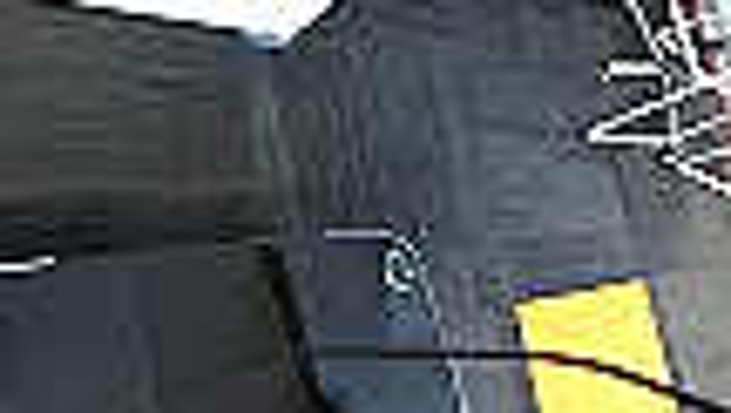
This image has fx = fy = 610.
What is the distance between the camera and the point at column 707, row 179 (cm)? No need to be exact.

It's 231cm away.

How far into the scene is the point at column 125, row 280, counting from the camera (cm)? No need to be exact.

The depth is 58cm.

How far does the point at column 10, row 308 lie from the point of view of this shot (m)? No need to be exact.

Maybe 0.50m.

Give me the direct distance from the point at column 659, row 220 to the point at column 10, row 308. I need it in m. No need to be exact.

That's roughly 1.98m.

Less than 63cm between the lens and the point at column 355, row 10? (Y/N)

N.

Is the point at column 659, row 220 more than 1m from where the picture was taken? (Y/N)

Y.

